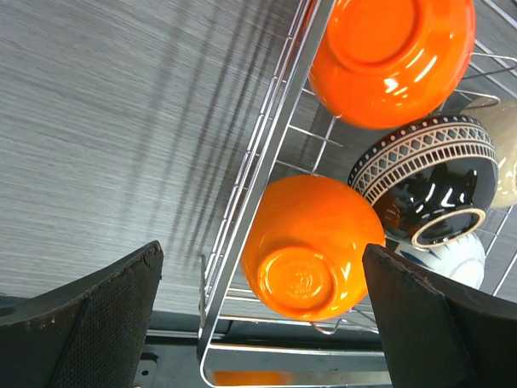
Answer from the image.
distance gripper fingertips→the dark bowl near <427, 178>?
About 130 millimetres.
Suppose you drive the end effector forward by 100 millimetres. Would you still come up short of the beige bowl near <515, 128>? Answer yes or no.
Yes.
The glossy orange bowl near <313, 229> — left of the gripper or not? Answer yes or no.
No.
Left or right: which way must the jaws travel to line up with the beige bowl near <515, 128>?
Right.
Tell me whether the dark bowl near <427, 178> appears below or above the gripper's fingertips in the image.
Above.
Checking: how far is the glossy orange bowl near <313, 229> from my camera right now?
About 216 millimetres.
